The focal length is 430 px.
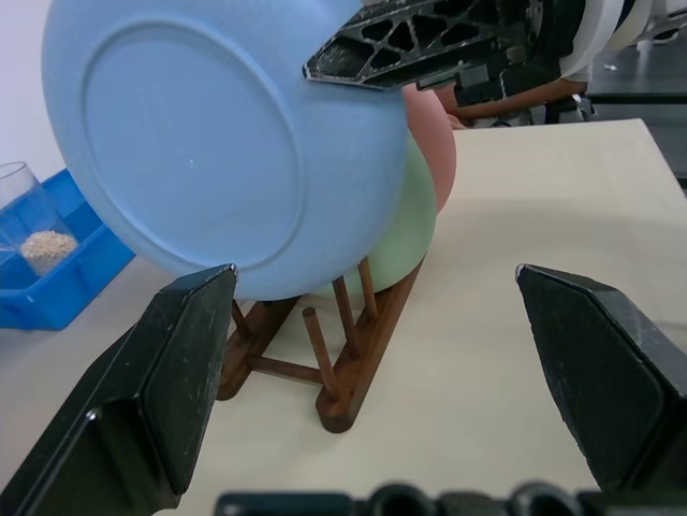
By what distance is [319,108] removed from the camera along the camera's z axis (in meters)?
0.16

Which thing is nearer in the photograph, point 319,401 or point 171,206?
point 171,206

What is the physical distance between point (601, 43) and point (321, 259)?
0.14 meters

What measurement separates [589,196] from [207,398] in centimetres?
45.5

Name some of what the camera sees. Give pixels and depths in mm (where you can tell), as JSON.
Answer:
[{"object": "green plate", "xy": [399, 232]}, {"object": "blue plate", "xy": [214, 149], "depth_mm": 176}]

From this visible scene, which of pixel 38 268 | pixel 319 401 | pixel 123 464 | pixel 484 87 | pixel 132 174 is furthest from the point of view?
pixel 38 268

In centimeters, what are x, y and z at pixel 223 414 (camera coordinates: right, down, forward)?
(-8.2, 10.7, 29.3)

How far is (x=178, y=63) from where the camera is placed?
15.9 centimetres

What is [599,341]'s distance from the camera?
73 millimetres

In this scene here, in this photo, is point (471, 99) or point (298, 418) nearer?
point (471, 99)

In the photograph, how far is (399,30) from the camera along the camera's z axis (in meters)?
0.14

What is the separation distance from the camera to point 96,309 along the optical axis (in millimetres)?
429

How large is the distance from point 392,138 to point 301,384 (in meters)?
0.20

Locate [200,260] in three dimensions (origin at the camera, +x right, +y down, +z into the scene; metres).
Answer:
(-0.073, 0.000, 0.220)

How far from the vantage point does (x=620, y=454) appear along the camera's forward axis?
6.8cm

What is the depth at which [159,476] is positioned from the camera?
6.7 cm

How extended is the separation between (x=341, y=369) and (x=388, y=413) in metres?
0.04

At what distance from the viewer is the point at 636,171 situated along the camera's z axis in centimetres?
44.9
